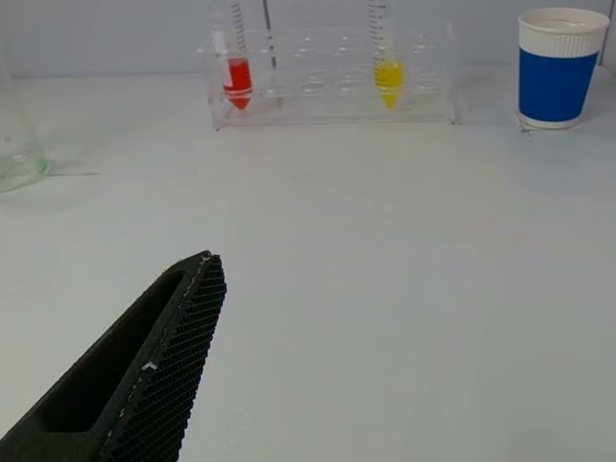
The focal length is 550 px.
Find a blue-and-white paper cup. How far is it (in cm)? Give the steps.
Location: (560, 36)
Opposite edges: (519, 68), (594, 68)
Apparent span = 594 - 519 = 75 px
Physical span ≈ 6.2 cm
Distance = focal length * physical span / apparent span = 550 * 6.2 / 75 = 45.5 cm
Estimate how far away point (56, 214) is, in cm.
41.3
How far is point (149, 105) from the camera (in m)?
0.586
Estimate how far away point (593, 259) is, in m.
0.351
